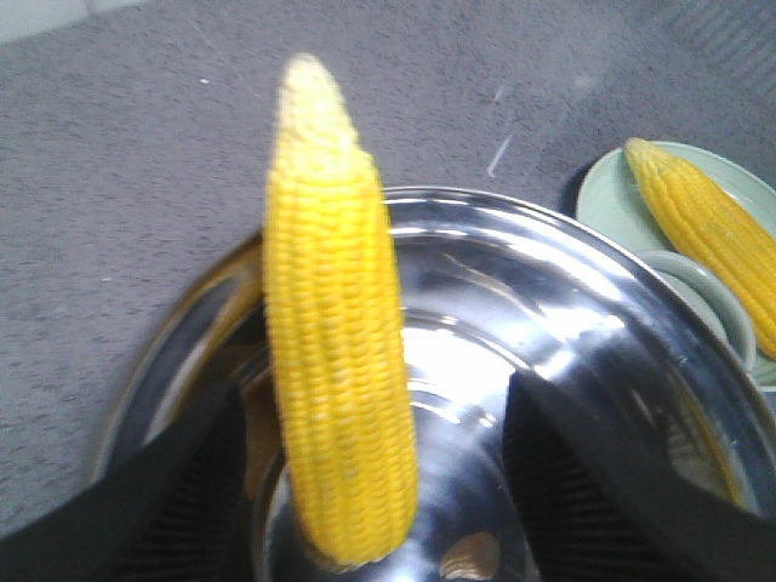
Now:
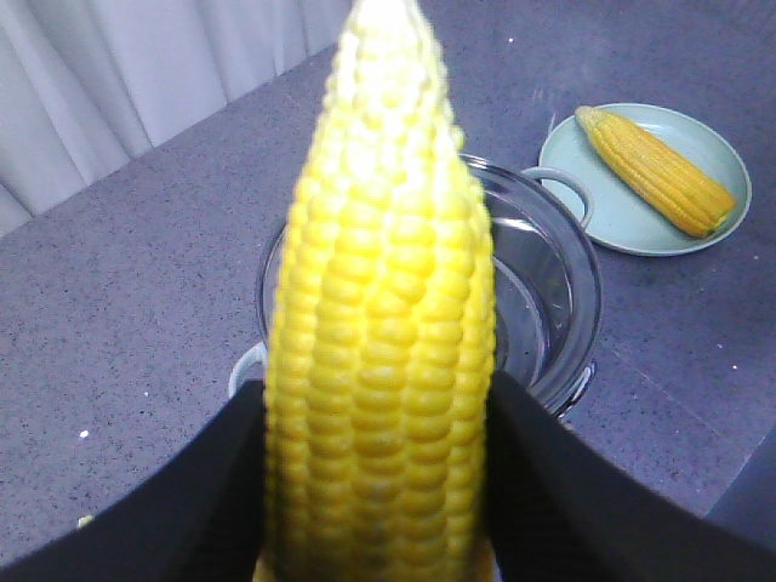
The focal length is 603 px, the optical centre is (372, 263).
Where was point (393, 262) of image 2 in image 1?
moved
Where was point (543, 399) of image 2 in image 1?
out of view
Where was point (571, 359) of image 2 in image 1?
out of view
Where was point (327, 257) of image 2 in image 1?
moved
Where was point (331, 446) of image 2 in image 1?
moved
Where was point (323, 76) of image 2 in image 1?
[253, 8]
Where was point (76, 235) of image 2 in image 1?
out of view
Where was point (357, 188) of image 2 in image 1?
moved
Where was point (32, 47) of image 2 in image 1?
out of view
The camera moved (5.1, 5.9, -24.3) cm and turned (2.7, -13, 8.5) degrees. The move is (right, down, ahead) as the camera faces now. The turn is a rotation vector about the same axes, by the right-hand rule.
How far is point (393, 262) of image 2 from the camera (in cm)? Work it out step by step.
Match in image 1: it moved, so can't triangulate
Depth: about 9.7 cm
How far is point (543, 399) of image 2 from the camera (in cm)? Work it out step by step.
Match in image 1: out of view, so can't triangulate
Depth: about 36.2 cm
